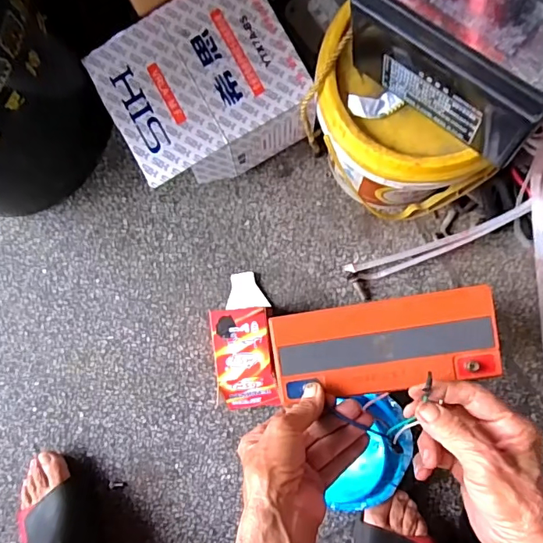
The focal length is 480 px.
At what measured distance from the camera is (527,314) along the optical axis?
1.797ft

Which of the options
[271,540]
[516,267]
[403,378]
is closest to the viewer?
[271,540]

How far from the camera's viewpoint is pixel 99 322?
0.57 m

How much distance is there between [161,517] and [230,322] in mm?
262

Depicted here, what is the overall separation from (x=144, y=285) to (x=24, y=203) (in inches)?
6.57

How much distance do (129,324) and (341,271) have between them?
0.859 feet

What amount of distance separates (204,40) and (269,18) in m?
0.07

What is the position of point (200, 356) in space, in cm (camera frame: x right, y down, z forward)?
(-8.6, 10.4, 56.2)

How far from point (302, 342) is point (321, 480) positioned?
112mm

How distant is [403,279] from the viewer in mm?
563

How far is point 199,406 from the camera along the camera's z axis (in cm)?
55.5

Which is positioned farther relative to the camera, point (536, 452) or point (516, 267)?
point (516, 267)

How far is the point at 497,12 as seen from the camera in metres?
0.32

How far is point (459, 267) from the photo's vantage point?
561 mm

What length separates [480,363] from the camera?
1.254ft

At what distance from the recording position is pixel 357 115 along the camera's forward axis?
0.42 m

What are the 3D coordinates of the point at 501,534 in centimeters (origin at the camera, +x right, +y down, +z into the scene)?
(15.2, 17.5, 30.2)

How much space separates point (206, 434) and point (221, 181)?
30.3 centimetres

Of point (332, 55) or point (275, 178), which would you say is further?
point (275, 178)

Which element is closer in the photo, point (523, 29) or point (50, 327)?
point (523, 29)

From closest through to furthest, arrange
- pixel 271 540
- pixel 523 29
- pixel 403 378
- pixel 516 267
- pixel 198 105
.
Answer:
pixel 271 540
pixel 523 29
pixel 403 378
pixel 198 105
pixel 516 267

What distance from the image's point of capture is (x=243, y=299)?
1.860 feet

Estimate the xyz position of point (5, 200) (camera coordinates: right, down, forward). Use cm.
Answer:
(-29.7, -7.7, 53.6)
